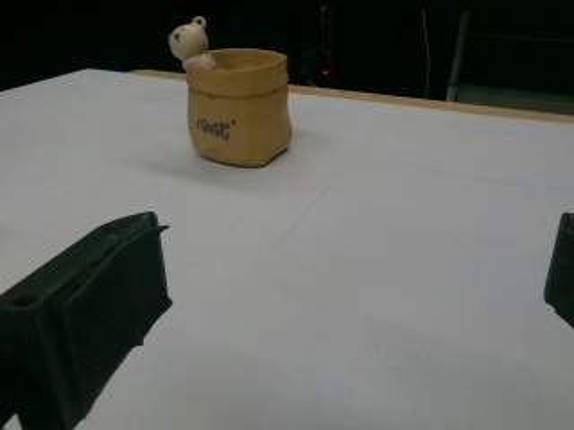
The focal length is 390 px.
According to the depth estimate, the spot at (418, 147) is 33 centimetres from the camera.
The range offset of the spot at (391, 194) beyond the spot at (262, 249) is 4 centimetres.
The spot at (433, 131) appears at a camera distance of 35 centimetres.
